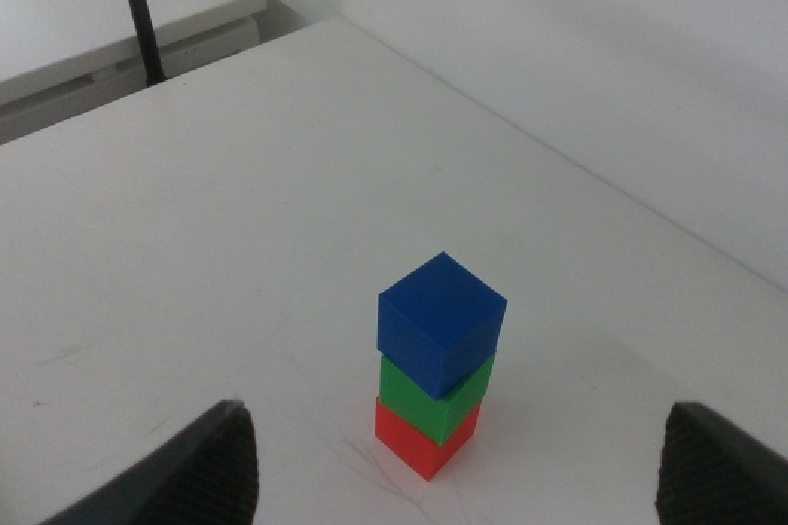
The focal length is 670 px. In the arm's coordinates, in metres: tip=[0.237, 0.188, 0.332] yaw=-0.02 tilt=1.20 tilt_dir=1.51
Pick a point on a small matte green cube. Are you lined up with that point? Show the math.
Small matte green cube: at (434, 415)
Spot straight below the gripper: below the picture
Gap right in the picture: about 0.018 m
Gap up in the picture: about 0.165 m
Picture right, in the arm's axes = (cos(yaw), sin(yaw)) = (cos(-0.02), sin(-0.02)) = (1.000, -0.020)
Picture up, in the arm's axes = (-sin(yaw), cos(yaw)) = (0.020, 1.000)
Move = gap right * picture right + gap up * picture up = 0.018 * (1.000, -0.020) + 0.165 * (0.020, 1.000) = (0.021, 0.165) m
Target = tip + move = (0.237, 0.188) + (0.021, 0.165) = (0.258, 0.353) m
Length of the move = sqrt(0.021^2 + 0.165^2) = 0.166 m
Lined up (within 0.02 m)? 0.166 >= 0.02, so no
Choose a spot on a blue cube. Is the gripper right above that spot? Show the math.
Blue cube: at (442, 311)
Spot straight below the gripper: below the picture
Gap right in the picture: about 0.015 m
Gap up in the picture: about 0.178 m
Picture right, in the arm's axes = (cos(yaw), sin(yaw)) = (cos(-0.02), sin(-0.02)) = (1.000, -0.020)
Picture up, in the arm's axes = (-sin(yaw), cos(yaw)) = (0.020, 1.000)
Move = gap right * picture right + gap up * picture up = 0.015 * (1.000, -0.020) + 0.178 * (0.020, 1.000) = (0.019, 0.178) m
Target = tip + move = (0.237, 0.188) + (0.019, 0.178) = (0.256, 0.366) m
Length of the move = sqrt(0.019^2 + 0.178^2) = 0.179 m
Lined up (within 0.02 m)? 0.179 >= 0.02, so no
